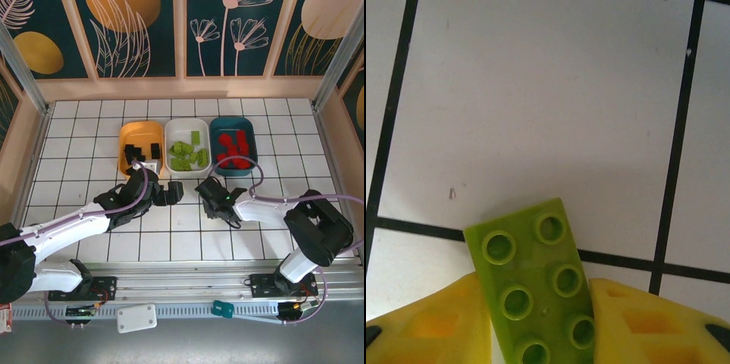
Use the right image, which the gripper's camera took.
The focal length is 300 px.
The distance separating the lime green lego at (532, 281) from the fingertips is 12 millimetres.
